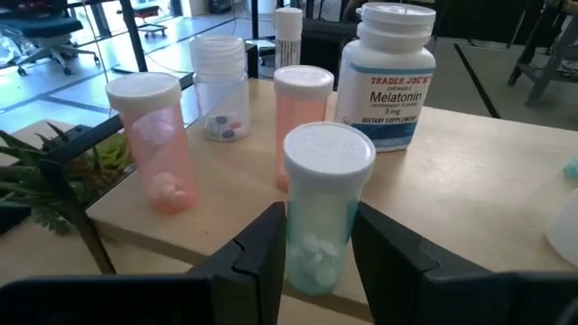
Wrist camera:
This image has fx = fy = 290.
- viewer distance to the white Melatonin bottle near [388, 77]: 15.9cm
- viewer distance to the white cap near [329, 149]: 8.6cm
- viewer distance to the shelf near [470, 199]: 16.2cm
